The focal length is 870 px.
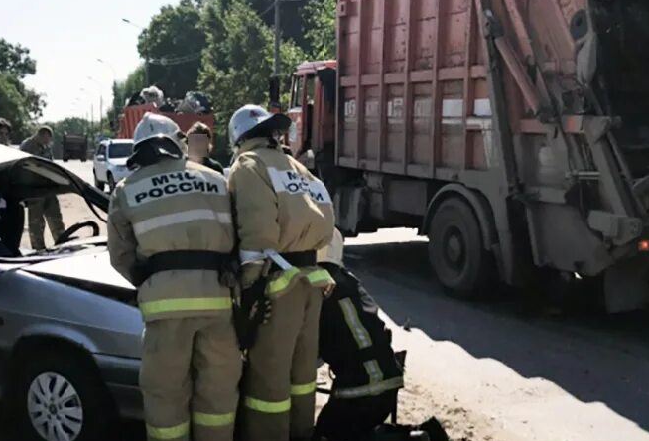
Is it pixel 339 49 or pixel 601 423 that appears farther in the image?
pixel 339 49

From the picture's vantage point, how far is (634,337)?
7.05m

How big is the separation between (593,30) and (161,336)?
14.5 feet

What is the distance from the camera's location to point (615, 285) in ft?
22.1

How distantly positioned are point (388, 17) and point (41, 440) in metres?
6.44

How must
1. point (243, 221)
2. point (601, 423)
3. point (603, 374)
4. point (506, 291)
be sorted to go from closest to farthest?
point (243, 221) → point (601, 423) → point (603, 374) → point (506, 291)

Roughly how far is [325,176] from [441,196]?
2.86 metres

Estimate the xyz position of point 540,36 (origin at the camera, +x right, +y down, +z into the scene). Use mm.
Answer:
(1785, -1522, 7208)

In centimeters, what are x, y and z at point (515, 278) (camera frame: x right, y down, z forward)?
(168, 51, 767)

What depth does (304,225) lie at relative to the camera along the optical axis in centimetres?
410

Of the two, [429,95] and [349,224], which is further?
[349,224]

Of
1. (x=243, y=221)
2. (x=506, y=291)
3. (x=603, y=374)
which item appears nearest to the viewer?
(x=243, y=221)

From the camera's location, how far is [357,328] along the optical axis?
428 cm

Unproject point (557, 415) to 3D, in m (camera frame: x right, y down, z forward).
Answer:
(1.39, 1.16, 5.20)

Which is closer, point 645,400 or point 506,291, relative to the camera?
point 645,400

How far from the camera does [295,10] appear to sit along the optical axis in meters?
51.9

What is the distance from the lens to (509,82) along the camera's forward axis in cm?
754

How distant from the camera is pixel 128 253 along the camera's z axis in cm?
389

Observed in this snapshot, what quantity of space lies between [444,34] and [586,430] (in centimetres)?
460

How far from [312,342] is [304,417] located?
15.6 inches

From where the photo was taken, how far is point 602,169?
6.54 meters

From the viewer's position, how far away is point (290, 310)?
4051mm

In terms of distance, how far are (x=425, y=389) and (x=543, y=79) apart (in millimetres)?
2907
